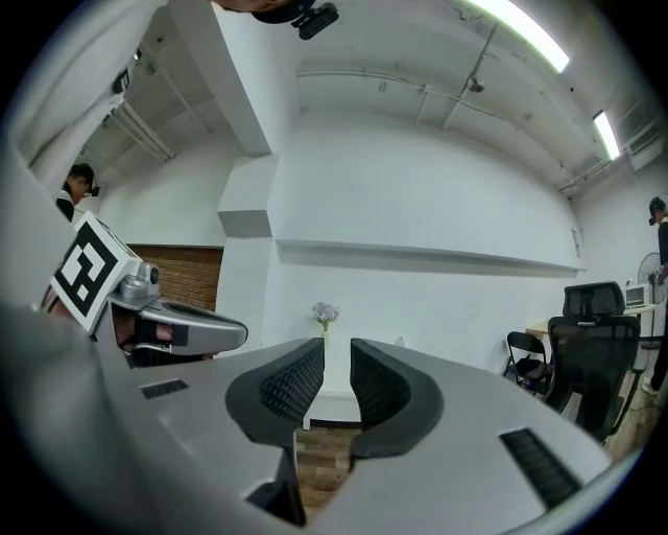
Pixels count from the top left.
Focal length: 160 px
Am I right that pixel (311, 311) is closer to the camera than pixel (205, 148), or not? Yes
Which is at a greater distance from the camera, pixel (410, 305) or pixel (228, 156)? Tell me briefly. The more distant is pixel (228, 156).
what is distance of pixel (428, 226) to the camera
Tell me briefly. The depth is 110.4 cm.
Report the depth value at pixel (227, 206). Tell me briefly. Close to 101.9 cm.
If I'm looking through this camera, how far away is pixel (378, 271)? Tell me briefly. That's 120.9 cm.
